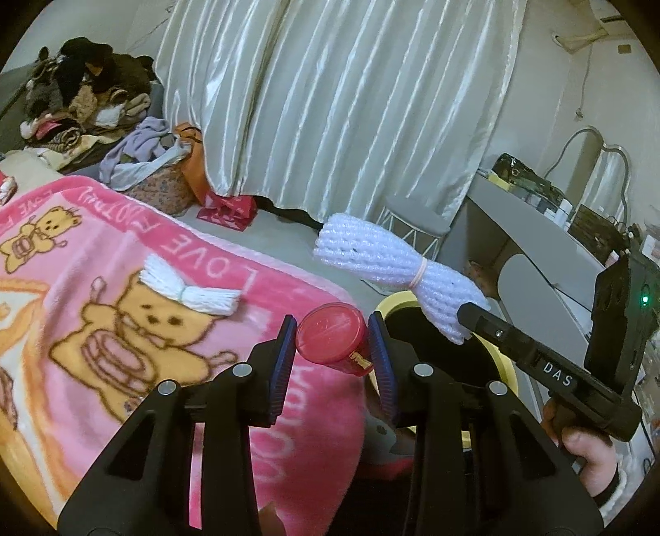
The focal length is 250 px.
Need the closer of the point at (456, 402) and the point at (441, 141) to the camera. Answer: point at (456, 402)
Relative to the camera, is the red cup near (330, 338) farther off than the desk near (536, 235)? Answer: No
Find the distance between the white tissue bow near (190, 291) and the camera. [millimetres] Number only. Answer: 272
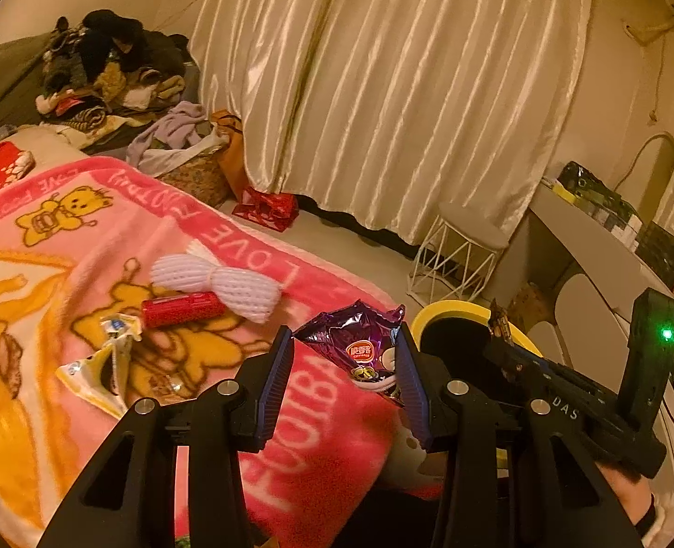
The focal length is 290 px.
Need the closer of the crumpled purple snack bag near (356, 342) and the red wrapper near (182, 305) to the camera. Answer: crumpled purple snack bag
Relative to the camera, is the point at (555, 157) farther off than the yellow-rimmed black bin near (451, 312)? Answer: Yes
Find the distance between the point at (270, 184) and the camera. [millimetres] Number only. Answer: 1445
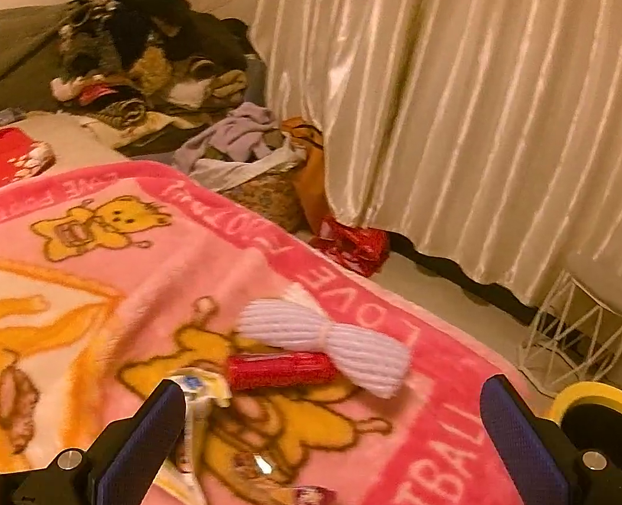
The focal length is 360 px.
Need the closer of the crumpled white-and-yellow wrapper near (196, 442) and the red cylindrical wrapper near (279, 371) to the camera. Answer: crumpled white-and-yellow wrapper
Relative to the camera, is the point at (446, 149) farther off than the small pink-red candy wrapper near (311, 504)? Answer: Yes
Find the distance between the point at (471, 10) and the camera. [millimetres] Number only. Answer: 1091
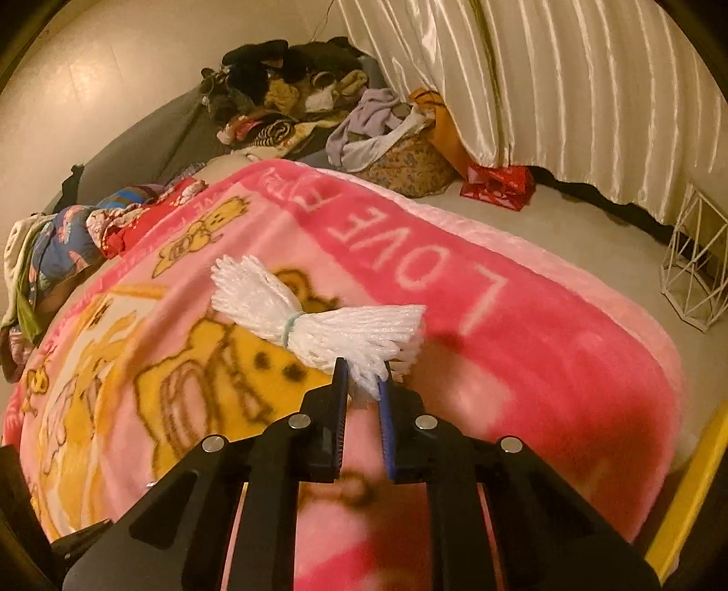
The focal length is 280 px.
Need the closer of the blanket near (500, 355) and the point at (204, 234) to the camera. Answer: blanket near (500, 355)
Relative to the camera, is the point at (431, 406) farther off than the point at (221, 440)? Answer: Yes
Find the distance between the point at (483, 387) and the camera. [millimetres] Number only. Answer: 128
